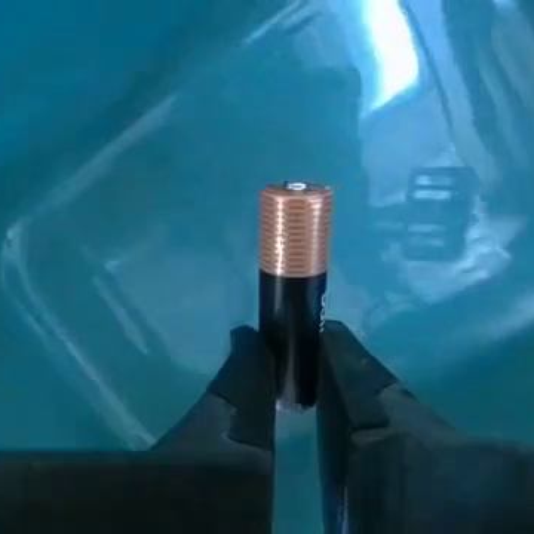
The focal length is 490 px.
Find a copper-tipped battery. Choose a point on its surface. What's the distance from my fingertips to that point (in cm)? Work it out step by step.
Where the fingertips would meet: pixel (271, 355), depth ≈ 10.9 cm
Copper-tipped battery: pixel (295, 200), depth ≈ 8.7 cm
Ahead = object depth - fingertip depth = 8.7 - 10.9 = -2.2 cm
Right of the fingertips ≈ 0.2 cm
Down from the fingertips ≈ -3.1 cm
Straight-line distance = √(ahead² + right² + down²) = √((-2.2)² + 0.2² + (-3.1)²) = 3.8 cm
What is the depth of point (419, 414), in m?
0.067
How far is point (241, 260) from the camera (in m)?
0.154
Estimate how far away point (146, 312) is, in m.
0.165
